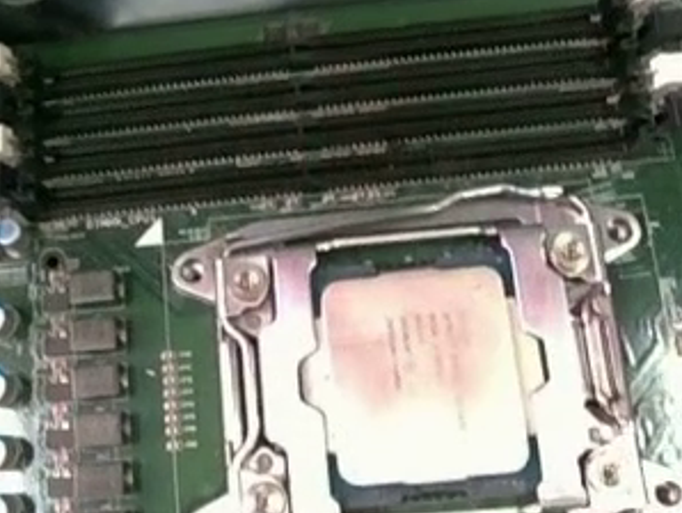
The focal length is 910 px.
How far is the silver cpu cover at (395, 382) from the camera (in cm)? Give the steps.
Actual size ≈ 8.3 cm
Edge pixels: (222, 400), (620, 360)
Size in the image = √((620 − 222)² + (400 − 360)²) = 400 px
Depth = focal length × actual size / size in the image = 910 × 8.3 / 400 = 18.9 cm
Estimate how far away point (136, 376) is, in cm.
19.9
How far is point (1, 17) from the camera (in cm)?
21.5
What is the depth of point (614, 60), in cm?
20.2
